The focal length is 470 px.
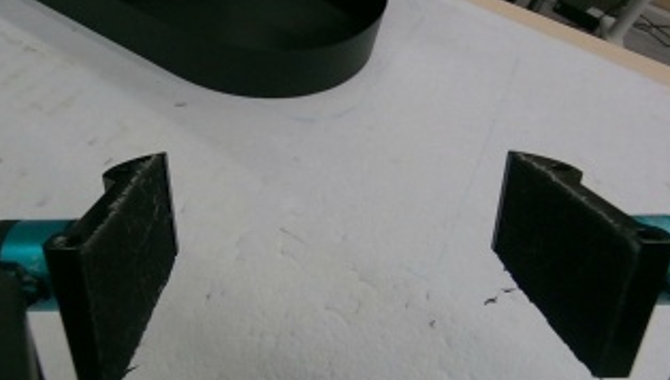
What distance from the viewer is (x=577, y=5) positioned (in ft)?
6.21

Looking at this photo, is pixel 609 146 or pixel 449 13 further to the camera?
pixel 449 13

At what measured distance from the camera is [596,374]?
8.3cm

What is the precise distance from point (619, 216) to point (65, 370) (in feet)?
0.52

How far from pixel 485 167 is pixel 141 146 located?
0.563 ft

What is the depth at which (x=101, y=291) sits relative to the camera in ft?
0.23

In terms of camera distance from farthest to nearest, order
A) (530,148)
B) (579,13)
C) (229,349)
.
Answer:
1. (579,13)
2. (530,148)
3. (229,349)

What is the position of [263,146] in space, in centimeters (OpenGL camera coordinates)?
(-3.5, 2.1, -22.5)

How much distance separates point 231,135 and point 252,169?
0.02m

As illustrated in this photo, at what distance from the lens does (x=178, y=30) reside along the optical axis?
0.23m

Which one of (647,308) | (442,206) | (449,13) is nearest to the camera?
(647,308)

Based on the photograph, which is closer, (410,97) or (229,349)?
(229,349)

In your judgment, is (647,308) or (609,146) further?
(609,146)

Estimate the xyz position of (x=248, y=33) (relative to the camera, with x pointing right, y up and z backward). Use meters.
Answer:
(-0.053, 0.096, -0.283)

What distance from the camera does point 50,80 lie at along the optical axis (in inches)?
8.83

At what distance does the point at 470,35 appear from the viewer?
335 mm

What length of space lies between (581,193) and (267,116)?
174 mm

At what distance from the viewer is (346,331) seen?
0.17 m

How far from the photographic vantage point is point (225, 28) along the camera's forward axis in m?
0.28

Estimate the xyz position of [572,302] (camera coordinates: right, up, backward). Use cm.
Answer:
(4.4, -2.1, -8.9)

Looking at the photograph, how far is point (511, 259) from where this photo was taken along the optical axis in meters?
0.11

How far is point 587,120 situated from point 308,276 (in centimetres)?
21.3

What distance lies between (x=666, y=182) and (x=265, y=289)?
0.23m
